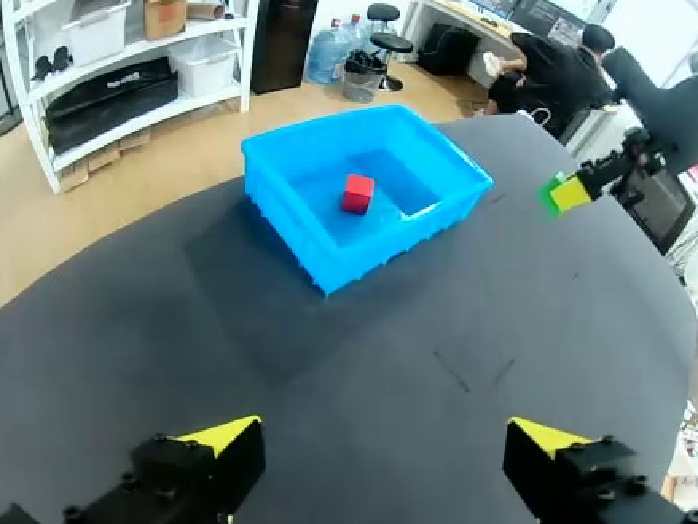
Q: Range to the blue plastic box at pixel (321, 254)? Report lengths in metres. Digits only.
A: 0.270
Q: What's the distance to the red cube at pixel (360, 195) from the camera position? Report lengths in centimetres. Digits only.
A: 34.3
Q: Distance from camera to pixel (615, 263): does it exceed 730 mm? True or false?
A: false
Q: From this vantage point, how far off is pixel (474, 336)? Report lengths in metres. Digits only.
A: 0.310
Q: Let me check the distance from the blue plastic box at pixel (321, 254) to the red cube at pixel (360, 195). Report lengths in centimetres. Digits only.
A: 10.2
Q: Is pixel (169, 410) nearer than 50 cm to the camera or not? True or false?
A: true
